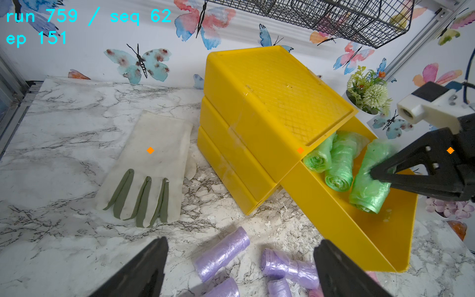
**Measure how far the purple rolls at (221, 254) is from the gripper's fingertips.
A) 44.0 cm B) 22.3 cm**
B

